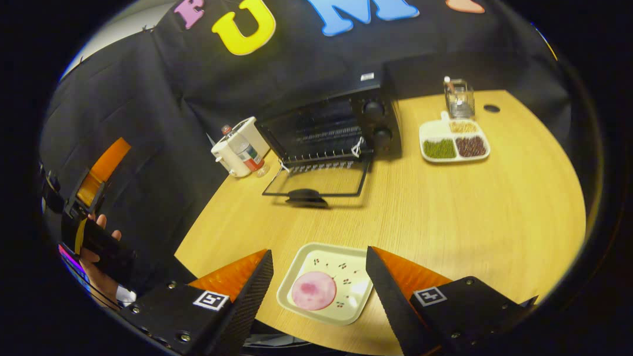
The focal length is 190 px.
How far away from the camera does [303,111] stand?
0.374 m

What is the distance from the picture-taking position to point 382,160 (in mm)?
418

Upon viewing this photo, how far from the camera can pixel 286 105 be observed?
42.6 centimetres

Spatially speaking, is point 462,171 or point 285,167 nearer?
point 462,171

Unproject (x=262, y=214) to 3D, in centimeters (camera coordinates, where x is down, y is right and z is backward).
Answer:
(10.6, -13.7, -45.9)

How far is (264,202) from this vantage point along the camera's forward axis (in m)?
0.498

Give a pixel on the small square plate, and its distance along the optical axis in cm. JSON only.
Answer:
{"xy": [350, 287], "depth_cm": 22.6}

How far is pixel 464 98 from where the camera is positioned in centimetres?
31.8

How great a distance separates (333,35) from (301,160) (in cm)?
53.1

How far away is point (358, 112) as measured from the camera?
0.331 meters

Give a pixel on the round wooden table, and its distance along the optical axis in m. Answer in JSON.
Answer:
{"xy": [468, 216], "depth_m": 0.219}

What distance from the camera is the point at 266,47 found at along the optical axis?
1.842ft

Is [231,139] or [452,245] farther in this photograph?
[231,139]

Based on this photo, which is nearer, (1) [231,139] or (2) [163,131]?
(1) [231,139]

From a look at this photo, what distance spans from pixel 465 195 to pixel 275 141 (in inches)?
17.67

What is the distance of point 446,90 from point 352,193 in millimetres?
395

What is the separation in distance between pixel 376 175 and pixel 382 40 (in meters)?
0.523

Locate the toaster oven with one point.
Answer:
(344,125)

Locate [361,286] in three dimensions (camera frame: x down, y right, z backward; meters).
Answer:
(0.175, 0.064, -0.221)

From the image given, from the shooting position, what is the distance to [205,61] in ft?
2.090
